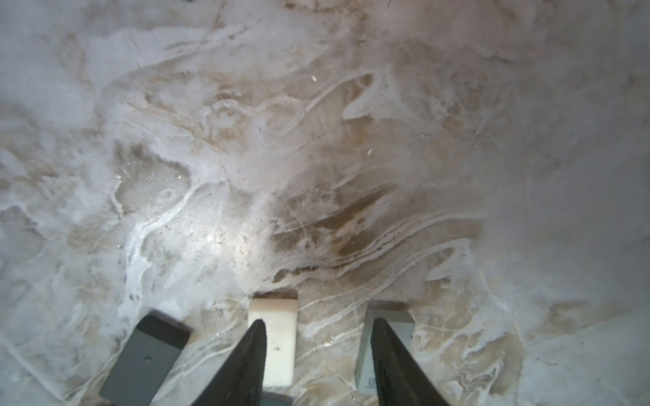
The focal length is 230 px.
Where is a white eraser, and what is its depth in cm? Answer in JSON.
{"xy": [281, 337], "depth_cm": 11.9}
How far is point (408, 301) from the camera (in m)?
0.129
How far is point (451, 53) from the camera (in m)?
0.104
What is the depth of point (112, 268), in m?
0.113
